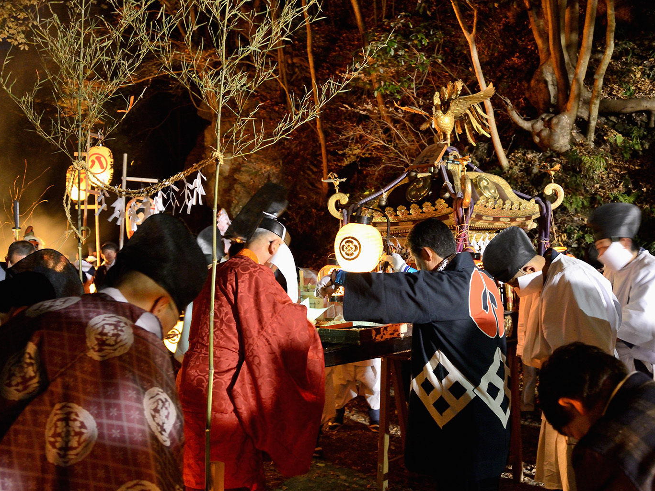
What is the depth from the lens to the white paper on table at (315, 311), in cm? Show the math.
Edge pixels: (325, 299), (307, 318)
Physical size parallel to the image plane ≈ 24.2 cm
Size in pixels = √((325 - 307)² + (318 - 299)²) = 26 px
Focal length ≈ 570 px
Distance from the camera = focal length × physical size / size in pixels = 570 × 24.2 / 26 = 530.5 cm
